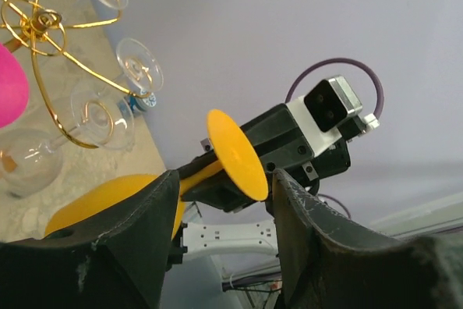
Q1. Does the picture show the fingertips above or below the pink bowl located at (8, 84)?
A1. below

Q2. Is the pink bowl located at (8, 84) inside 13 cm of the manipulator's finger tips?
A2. no

